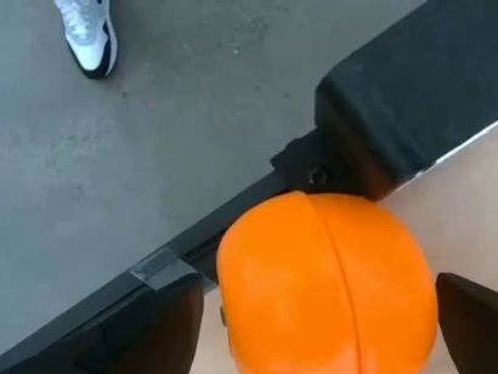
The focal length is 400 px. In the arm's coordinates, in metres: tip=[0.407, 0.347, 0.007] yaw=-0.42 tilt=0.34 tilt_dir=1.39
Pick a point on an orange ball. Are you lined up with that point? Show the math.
Orange ball: at (328, 305)
Spot straight below the gripper: (328, 287)
Error right in the image: about 0.000 m
Error up in the image: about 0.002 m
Image right, in the arm's axes = (cos(yaw), sin(yaw)) = (cos(-0.42), sin(-0.42)) = (0.913, -0.408)
Image up, in the arm's axes = (-sin(yaw), cos(yaw)) = (0.408, 0.913)
Move = error right * image right + error up * image up = 0.000 * (0.913, -0.408) + 0.002 * (0.408, 0.913) = (0.001, 0.002) m
Target = tip + move = (0.407, 0.347) + (0.001, 0.002) = (0.408, 0.349) m
Distance to move = sqrt(0.001^2 + 0.002^2) = 0.002 m
Lined up (within 0.02 m)? 0.002 < 0.02, so yes
